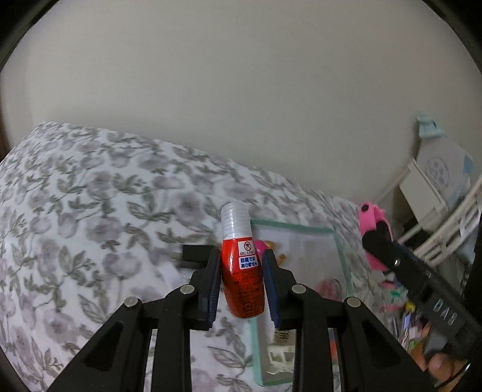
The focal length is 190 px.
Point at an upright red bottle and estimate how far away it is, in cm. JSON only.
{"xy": [242, 283], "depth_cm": 10.5}
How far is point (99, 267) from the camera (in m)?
0.221
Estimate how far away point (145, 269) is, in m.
0.252
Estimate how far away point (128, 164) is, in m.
0.366
